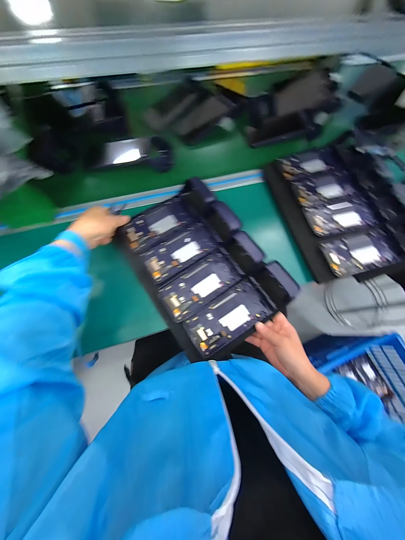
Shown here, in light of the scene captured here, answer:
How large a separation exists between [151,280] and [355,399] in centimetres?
40.0

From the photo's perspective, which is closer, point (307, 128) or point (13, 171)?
point (13, 171)

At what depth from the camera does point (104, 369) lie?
0.662m

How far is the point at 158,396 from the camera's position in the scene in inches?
9.56

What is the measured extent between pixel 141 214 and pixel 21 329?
28.9 centimetres

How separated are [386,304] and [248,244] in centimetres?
151.9

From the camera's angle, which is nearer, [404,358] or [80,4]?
[80,4]

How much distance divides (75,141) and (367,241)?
2.545ft

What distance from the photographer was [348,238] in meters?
0.422

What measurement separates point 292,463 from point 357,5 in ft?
3.757

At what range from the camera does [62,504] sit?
121mm

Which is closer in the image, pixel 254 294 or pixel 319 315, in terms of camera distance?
pixel 254 294

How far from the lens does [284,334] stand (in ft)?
1.133

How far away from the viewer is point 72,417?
0.190 m

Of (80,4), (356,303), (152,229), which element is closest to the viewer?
(152,229)

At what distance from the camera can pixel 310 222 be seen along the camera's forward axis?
433mm

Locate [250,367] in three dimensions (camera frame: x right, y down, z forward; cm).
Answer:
(7.7, 15.6, 29.7)

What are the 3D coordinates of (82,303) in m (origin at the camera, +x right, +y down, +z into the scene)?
(-0.190, 0.054, 0.293)

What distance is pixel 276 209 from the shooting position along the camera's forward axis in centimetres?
46.9

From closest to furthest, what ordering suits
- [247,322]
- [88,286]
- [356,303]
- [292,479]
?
1. [292,479]
2. [88,286]
3. [247,322]
4. [356,303]

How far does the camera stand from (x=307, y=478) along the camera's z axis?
0.143 metres

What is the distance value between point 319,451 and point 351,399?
0.149 m

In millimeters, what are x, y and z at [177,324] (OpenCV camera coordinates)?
(-48, 104, 354)
